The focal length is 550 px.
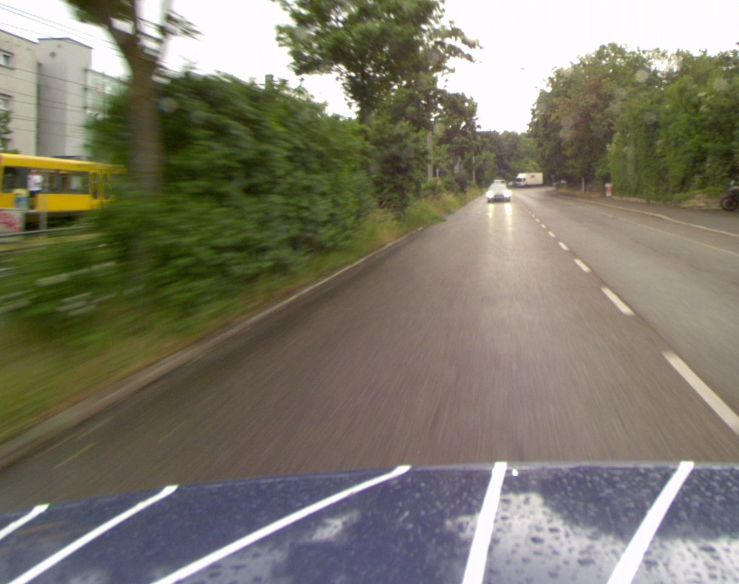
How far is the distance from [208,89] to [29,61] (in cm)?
3973

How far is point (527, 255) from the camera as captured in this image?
1220 centimetres

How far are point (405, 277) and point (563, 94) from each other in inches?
1860

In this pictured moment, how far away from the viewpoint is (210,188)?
7.46m

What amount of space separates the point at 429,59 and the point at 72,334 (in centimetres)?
1301

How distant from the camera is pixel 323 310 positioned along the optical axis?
8.10 metres

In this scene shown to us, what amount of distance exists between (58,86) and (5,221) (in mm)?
26623

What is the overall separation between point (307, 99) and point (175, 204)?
2988mm

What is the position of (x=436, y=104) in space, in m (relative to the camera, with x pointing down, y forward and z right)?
(-8.01, 22.92, 2.88)

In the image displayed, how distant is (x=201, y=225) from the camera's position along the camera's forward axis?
702 cm

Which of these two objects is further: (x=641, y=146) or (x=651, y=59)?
(x=651, y=59)

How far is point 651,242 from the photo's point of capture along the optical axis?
1324 centimetres

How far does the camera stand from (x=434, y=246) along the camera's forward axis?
14.8 meters

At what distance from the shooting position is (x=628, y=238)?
14297mm

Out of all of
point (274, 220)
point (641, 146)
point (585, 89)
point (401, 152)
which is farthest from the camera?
point (585, 89)

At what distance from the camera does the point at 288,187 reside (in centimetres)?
879

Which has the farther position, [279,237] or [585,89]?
[585,89]

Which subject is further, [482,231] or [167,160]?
[482,231]

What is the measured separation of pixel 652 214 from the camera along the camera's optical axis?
21.5m

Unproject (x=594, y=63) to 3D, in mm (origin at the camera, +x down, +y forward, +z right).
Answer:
(-21755, 47310, 21567)

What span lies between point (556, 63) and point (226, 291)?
2273 inches

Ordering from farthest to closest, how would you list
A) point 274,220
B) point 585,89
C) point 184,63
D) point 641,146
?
point 585,89 > point 641,146 > point 274,220 > point 184,63

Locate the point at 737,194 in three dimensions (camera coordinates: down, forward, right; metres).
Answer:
(-3.52, 18.55, 14.22)
